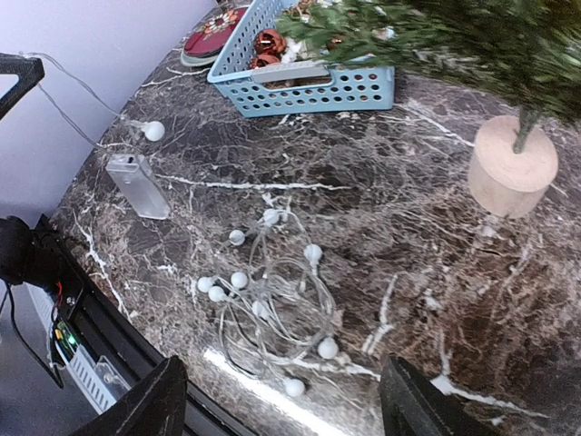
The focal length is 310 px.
If the image were spun half a turn in its own plane, would the bulb at (328,349) lie to the right or left of the tree at (513,50)? Return JSON.

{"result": "right"}

Which one, the tree at (513,50) or the bulb at (328,349), is not the leftmost of the two? Return JSON.

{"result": "the tree"}

With equal real widths, which would appear wider in the image: the tree at (513,50) or the bulb at (328,349)? Return JSON.

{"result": "the tree"}

